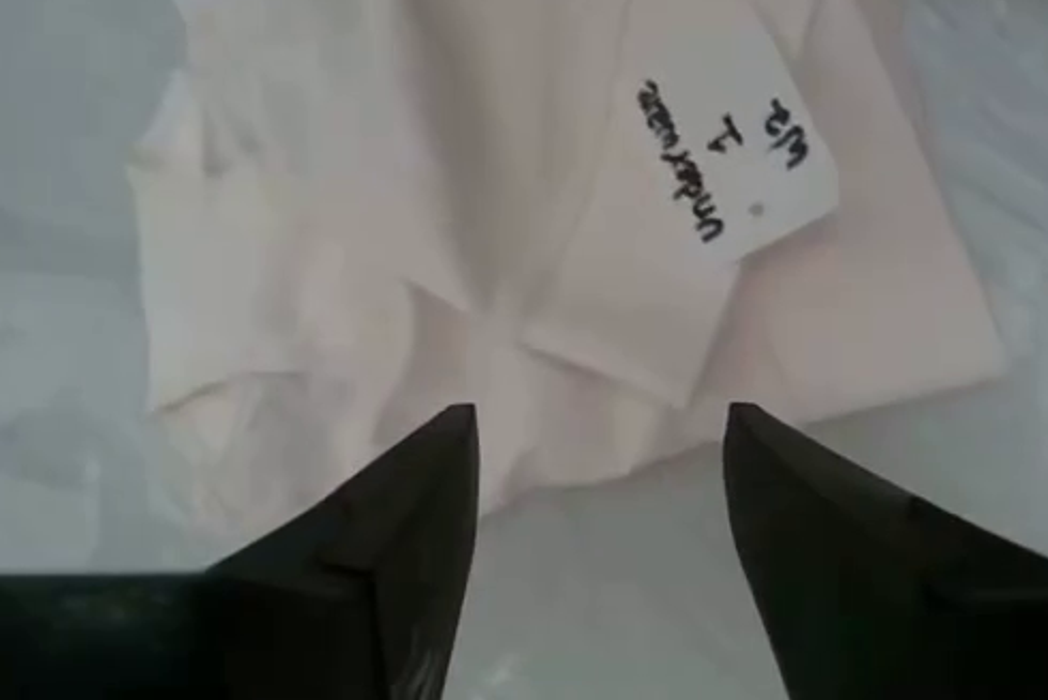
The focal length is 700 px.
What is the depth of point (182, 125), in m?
0.226
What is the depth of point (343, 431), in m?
0.203
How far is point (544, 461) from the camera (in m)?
0.177
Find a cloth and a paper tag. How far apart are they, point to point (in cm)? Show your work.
Cloth: pixel (394, 317), depth ~ 19.2 cm
Paper tag: pixel (709, 99), depth ~ 15.7 cm
Gap across the image ~ 9.2 cm
Depth gap = 19.2 - 15.7 = 3.5 cm
Straight-line distance = sqrt(gap across the image**2 + depth gap**2) = sqrt(9.2**2 + 3.5**2) = 9.8 cm
